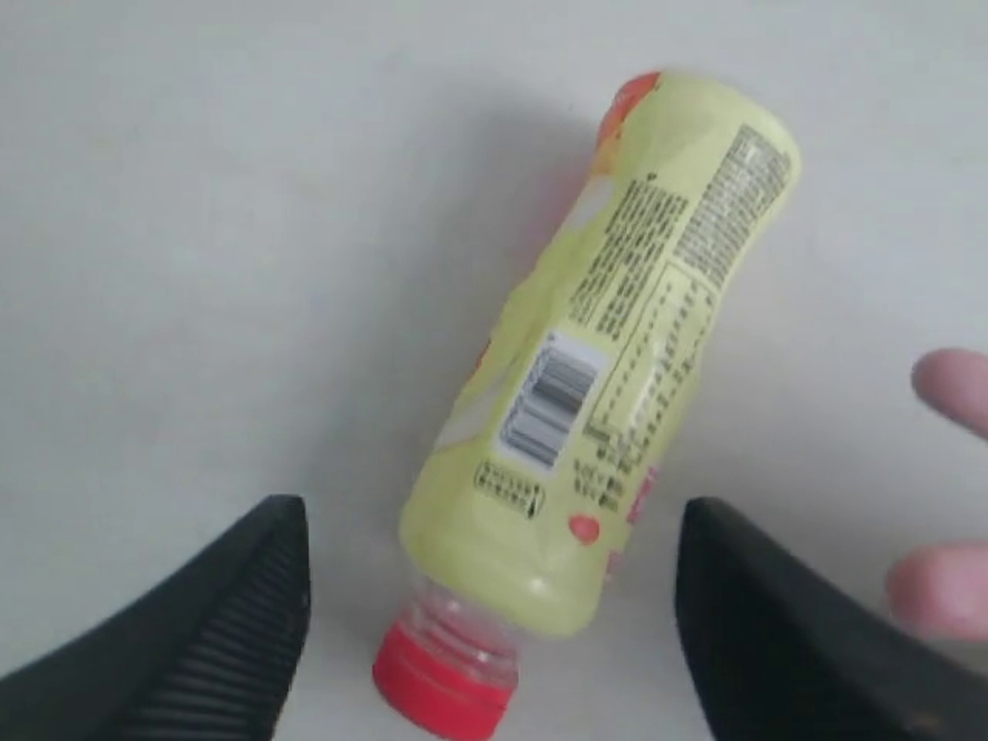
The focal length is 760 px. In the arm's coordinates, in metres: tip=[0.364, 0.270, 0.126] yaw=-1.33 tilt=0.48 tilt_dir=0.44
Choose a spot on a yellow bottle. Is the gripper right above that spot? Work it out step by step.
Yellow bottle: at (536, 477)
Going straight down, the gripper lands at: (523, 502)
Offset right in the picture ~ 0.004 m
Offset up in the picture ~ 0.006 m
Picture right, in the arm's axes = (cos(yaw), sin(yaw)) = (cos(-1.33), sin(-1.33)) = (0.238, -0.971)
Picture up, in the arm's axes = (-sin(yaw), cos(yaw)) = (0.971, 0.238)
Move = offset right * picture right + offset up * picture up = 0.004 * (0.238, -0.971) + 0.006 * (0.971, 0.238) = (0.007, -0.002) m
Target = tip + move = (0.364, 0.270) + (0.007, -0.002) = (0.371, 0.268) m
Distance to move = sqrt(0.007**2 + (-0.002)**2) = 0.007 m
Lined up (within 0.02 m)? 0.007 < 0.02, so yes
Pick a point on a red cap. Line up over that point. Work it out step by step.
Red cap: at (460, 709)
Going straight down, the gripper lands at: (523, 502)
Offset right in the picture ~ -0.017 m
Offset up in the picture ~ -0.057 m
Picture right, in the arm's axes = (cos(yaw), sin(yaw)) = (cos(-1.33), sin(-1.33)) = (0.238, -0.971)
Picture up, in the arm's axes = (-sin(yaw), cos(yaw)) = (0.971, 0.238)
Move = offset right * picture right + offset up * picture up = -0.017 * (0.238, -0.971) + (-0.057) * (0.971, 0.238) = (-0.059, 0.003) m
Target = tip + move = (0.364, 0.270) + (-0.059, 0.003) = (0.305, 0.273) m
Distance to move = sqrt((-0.059)**2 + 0.003**2) = 0.059 m
Lined up before the move (within 0.02 m)? 0.059 >= 0.02, so no
